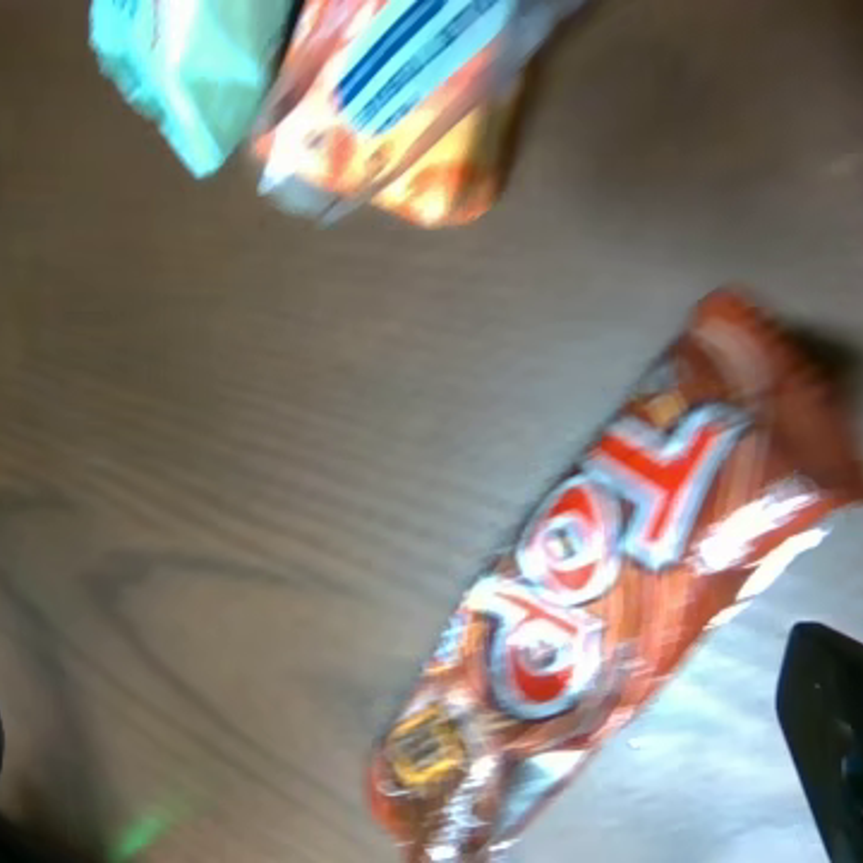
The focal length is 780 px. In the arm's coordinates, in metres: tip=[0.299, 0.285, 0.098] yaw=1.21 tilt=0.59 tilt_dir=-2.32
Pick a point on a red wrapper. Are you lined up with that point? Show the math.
Red wrapper: pixel (720, 468)
Where the gripper would land: (579, 518)
Gap right in the image ≈ 0.027 m
Gap up in the image ≈ 0.017 m
Image right, in the arm's axes = (cos(yaw), sin(yaw)) = (cos(1.21), sin(1.21)) = (0.353, 0.936)
Image up, in the arm's axes = (-sin(yaw), cos(yaw)) = (-0.936, 0.353)
Move = gap right * image right + gap up * image up = 0.027 * (0.353, 0.936) + 0.017 * (-0.936, 0.353) = (-0.006, 0.031) m
Target = tip + move = (0.299, 0.285) + (-0.006, 0.031) = (0.293, 0.316) m
Distance to move = sqrt((-0.006)^2 + 0.031^2) = 0.032 m
Lined up (within 0.02 m)? 0.032 >= 0.02, so no
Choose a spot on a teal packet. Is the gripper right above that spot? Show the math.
Teal packet: pixel (188, 51)
Where the gripper would land: (579, 518)
Gap right in the image ≈ -0.083 m
Gap up in the image ≈ 0.098 m
Image right, in the arm's axes = (cos(yaw), sin(yaw)) = (cos(1.21), sin(1.21)) = (0.353, 0.936)
Image up, in the arm's axes = (-sin(yaw), cos(yaw)) = (-0.936, 0.353)
Move = gap right * image right + gap up * image up = -0.083 * (0.353, 0.936) + 0.098 * (-0.936, 0.353) = (-0.121, -0.043) m
Target = tip + move = (0.299, 0.285) + (-0.121, -0.043) = (0.178, 0.242) m
Distance to move = sqrt((-0.121)^2 + (-0.043)^2) = 0.128 m
Lined up (within 0.02 m)? 0.128 >= 0.02, so no
